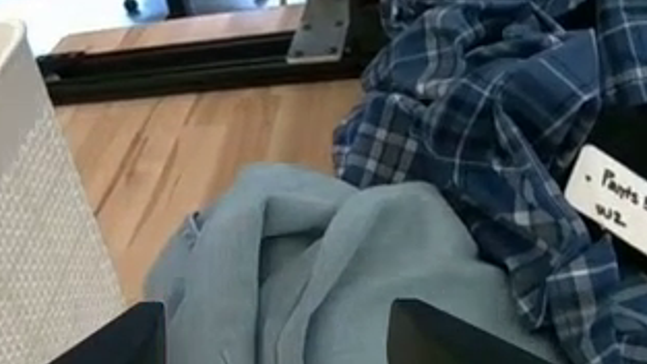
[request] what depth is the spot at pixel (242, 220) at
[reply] Around 315 mm.
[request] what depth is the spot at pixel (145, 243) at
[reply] Around 477 mm.
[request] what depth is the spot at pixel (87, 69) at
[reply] Around 707 mm.
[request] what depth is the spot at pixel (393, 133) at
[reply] Around 370 mm.
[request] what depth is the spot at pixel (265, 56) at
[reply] Around 664 mm.
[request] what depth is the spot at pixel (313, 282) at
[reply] Around 286 mm.
